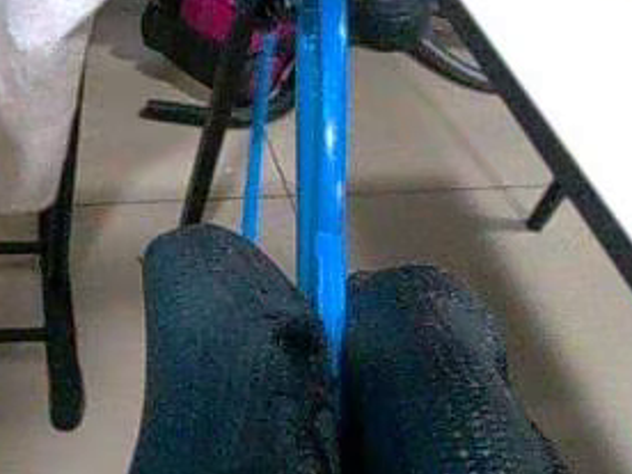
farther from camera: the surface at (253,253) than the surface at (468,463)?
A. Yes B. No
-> A
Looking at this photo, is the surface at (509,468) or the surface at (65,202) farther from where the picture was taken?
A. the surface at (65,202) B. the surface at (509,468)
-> A
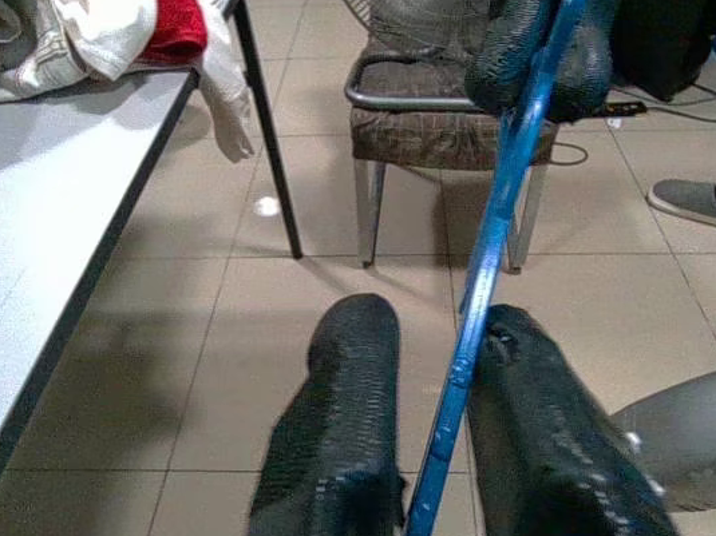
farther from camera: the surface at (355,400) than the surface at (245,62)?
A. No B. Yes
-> A
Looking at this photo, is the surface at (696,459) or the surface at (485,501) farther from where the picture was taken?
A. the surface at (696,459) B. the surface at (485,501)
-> A
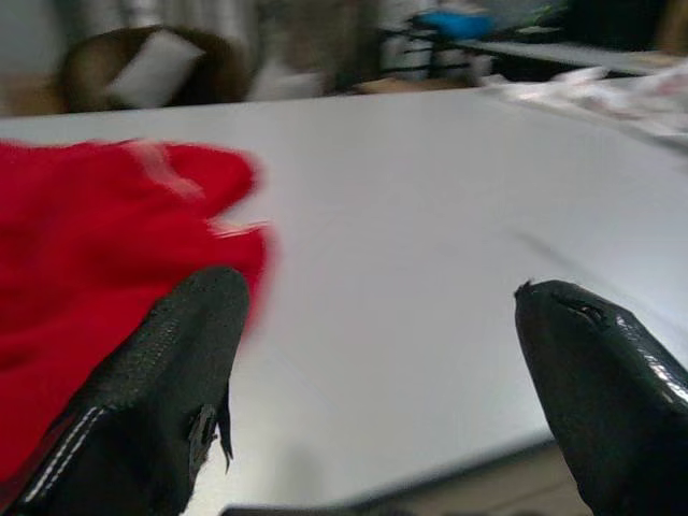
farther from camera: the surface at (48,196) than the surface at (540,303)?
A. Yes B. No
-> A
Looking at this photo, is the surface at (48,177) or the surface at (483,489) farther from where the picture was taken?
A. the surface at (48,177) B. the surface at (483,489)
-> A
